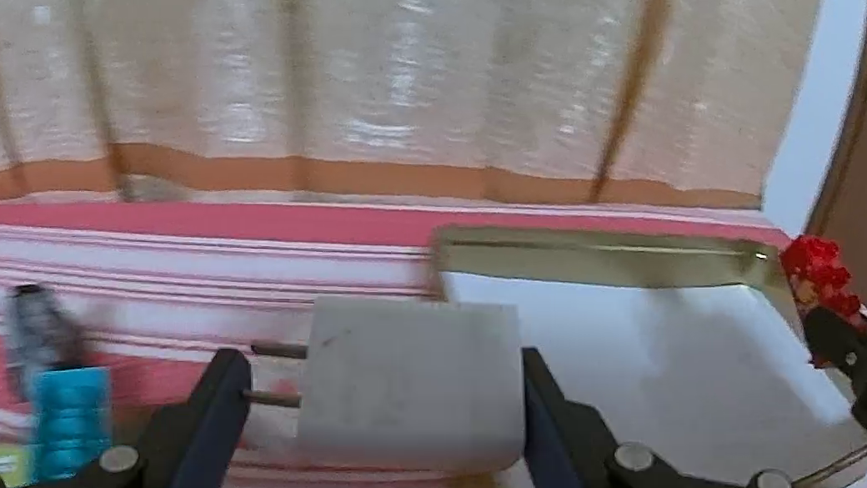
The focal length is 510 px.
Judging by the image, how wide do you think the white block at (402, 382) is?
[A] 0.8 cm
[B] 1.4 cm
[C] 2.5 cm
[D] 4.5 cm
D
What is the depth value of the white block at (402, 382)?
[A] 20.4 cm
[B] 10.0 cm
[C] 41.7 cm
B
